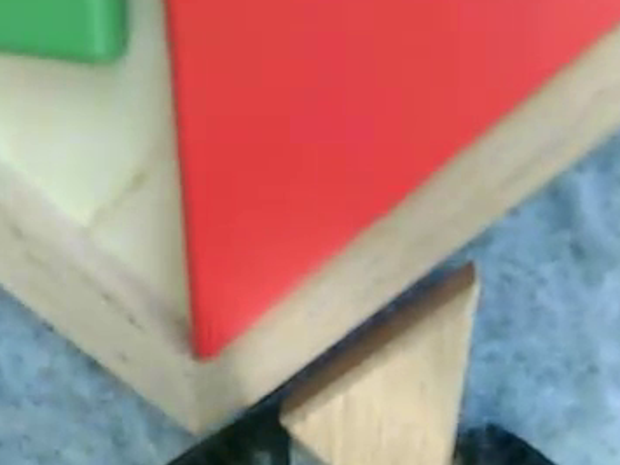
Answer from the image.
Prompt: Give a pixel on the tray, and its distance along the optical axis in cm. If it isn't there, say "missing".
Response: column 21, row 275, 10 centimetres

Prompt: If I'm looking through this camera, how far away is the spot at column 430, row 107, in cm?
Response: 8 centimetres.

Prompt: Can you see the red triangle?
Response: Yes.

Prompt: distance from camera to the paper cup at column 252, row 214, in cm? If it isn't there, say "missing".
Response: missing

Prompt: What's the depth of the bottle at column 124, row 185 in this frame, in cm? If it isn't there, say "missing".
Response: missing

